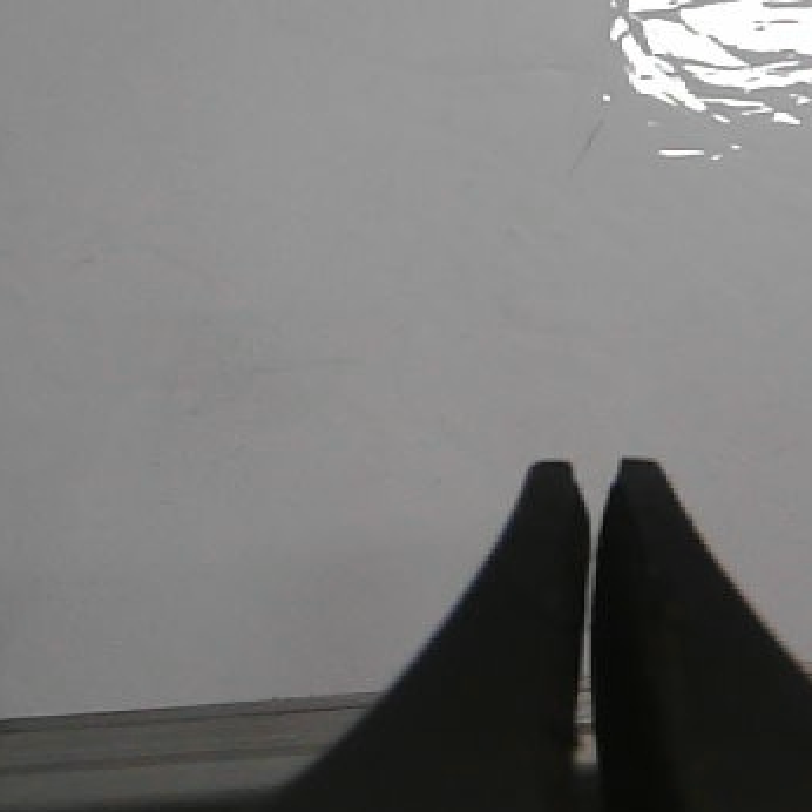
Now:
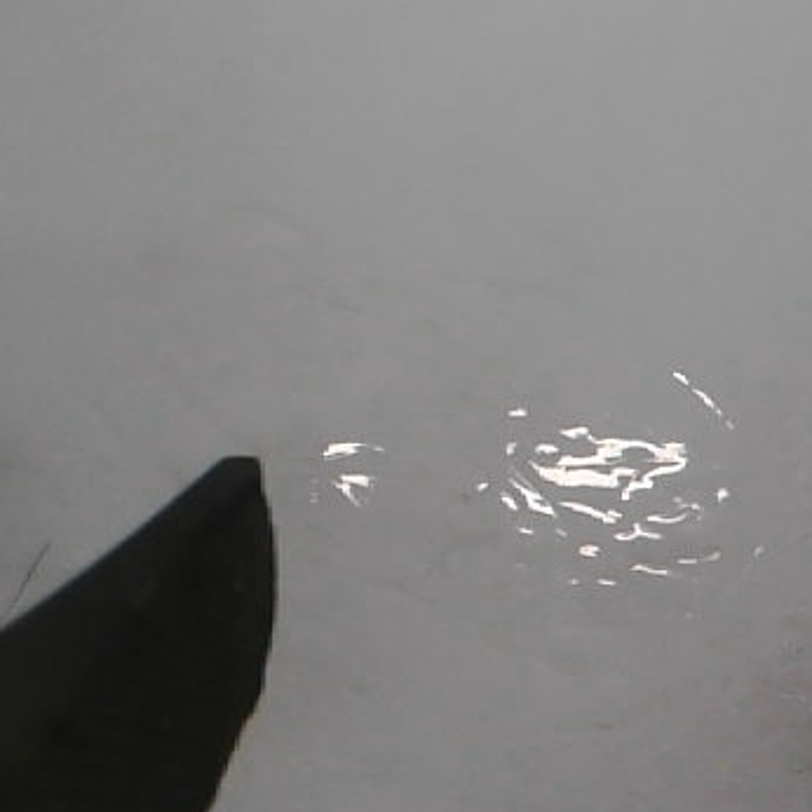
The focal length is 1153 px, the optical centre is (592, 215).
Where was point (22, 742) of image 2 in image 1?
on the gripper
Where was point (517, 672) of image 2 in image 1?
out of view
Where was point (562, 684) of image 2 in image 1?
out of view
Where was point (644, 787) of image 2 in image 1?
out of view
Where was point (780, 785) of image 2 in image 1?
out of view
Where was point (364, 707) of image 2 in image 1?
out of view
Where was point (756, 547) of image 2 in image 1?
out of view
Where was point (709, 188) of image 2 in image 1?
out of view
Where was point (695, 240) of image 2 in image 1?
out of view
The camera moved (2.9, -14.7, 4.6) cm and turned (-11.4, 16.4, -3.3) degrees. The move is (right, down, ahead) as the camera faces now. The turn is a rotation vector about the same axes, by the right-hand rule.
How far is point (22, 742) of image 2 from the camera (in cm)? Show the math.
Match in image 1: it moves with the camera, so can't triangulate
Depth by eye ≈ 6.6 cm
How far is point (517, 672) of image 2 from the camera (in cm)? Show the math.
Match in image 1: out of view, so can't triangulate
Depth by eye ≈ 24.1 cm
